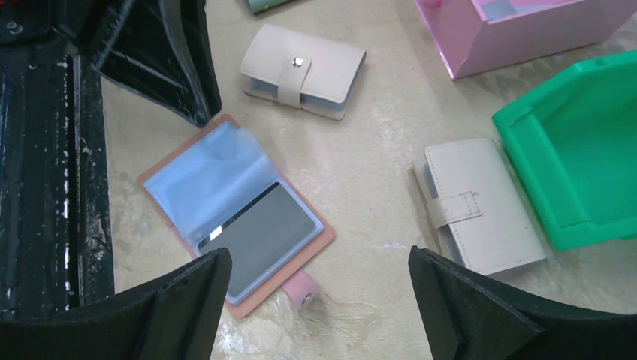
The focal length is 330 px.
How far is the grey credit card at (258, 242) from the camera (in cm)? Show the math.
Real size ≈ 5.8 cm
Edges: (235, 214), (279, 267)
Size in pixels = √((279 − 235)² + (267 − 214)²) = 69 px
Depth = focal length × real size ÷ size in pixels = 330 × 5.8 ÷ 69 = 27.7 cm
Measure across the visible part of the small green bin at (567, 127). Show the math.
Real size ≈ 12.4 cm
Edges: (562, 71), (592, 243)
Size in pixels = √((592 − 562)² + (243 − 71)²) = 175 px
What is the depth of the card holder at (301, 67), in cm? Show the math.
Real size ≈ 10.7 cm
Edges: (246, 54), (353, 85)
Size in pixels = √((353 − 246)² + (85 − 54)²) = 111 px
Depth = focal length × real size ÷ size in pixels = 330 × 10.7 ÷ 111 = 31.8 cm
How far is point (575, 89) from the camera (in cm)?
24.7
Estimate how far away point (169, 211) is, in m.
0.279
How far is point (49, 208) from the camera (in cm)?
29.3
